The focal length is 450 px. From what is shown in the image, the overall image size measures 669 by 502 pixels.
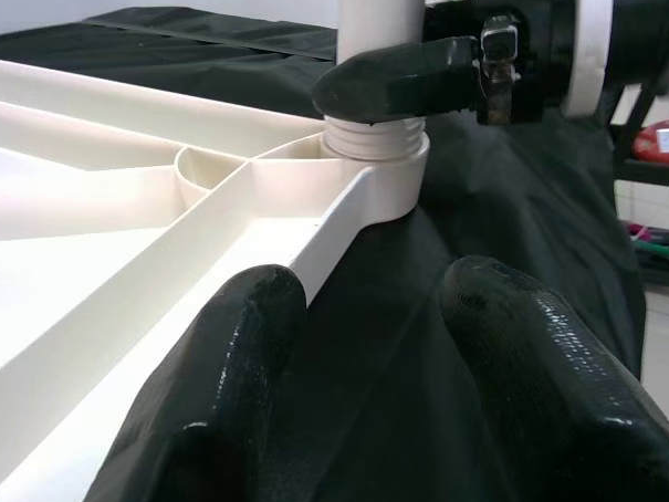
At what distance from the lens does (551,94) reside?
0.566ft

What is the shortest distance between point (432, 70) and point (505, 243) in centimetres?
9.6

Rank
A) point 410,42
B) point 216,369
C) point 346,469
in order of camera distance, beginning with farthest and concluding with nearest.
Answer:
point 410,42 > point 346,469 > point 216,369

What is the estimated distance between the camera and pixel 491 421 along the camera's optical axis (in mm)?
77

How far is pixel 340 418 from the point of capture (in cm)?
14.1

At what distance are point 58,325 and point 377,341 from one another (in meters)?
0.105

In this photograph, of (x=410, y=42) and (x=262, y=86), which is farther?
(x=262, y=86)

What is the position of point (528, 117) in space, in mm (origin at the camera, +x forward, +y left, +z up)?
(183, -79, 55)

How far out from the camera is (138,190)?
219 mm

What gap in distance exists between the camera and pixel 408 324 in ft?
0.568

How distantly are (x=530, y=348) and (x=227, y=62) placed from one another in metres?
0.420

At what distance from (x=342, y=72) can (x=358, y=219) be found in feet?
0.219

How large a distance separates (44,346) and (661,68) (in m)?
0.226

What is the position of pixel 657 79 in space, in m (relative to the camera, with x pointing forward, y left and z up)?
(0.166, -0.120, 0.064)

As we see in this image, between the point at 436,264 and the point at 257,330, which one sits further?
the point at 436,264

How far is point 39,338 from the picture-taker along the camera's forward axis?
12.8 centimetres

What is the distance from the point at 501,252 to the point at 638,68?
92mm

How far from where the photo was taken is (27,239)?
216 mm

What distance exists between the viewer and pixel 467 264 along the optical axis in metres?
0.093

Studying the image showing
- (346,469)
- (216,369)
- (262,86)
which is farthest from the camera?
(262,86)

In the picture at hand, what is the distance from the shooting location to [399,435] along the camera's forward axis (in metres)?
0.136

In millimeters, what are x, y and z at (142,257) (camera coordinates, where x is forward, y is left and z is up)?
(159, 69, -2)

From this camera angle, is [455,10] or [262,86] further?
[262,86]
